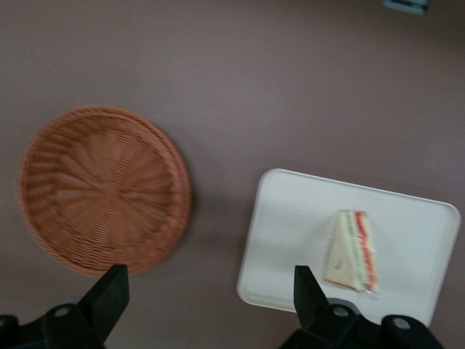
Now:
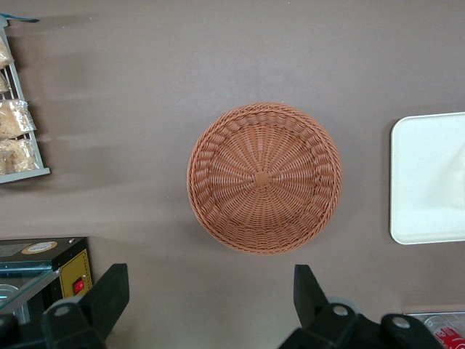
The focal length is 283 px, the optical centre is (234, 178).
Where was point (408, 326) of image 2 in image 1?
on the gripper
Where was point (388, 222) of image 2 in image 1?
[237, 275]
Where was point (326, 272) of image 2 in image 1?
[163, 312]
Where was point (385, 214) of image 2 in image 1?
[238, 266]
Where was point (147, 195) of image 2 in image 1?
out of view
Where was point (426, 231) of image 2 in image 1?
[277, 295]
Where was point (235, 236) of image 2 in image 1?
[63, 245]
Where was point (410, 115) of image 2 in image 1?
[284, 168]
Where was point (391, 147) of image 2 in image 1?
[259, 197]
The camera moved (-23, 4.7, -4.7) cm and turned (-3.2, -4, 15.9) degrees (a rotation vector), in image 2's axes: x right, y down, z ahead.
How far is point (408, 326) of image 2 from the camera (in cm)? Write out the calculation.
Match in image 1: it moves with the camera, so can't triangulate
Depth by eye ≈ 9.2 cm
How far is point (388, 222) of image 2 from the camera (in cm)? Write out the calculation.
Match in image 1: (237, 275)
Lens distortion: small
Without the rotation = (237, 275) rotated by (3.2, 4, -15.9) degrees = (280, 251)
Disparity in x = 280 − 388 = -108 px
Pixels from centre = 280 − 234 = 46 px
Depth = (focal length × move right − pixels from centre × move ahead) / disparity = (283 × (-23) − 46 × (-4.7)) / (-108) = (-6509 − (-216.2)) / (-108) = -6292.8 / (-108) = 58.3 cm
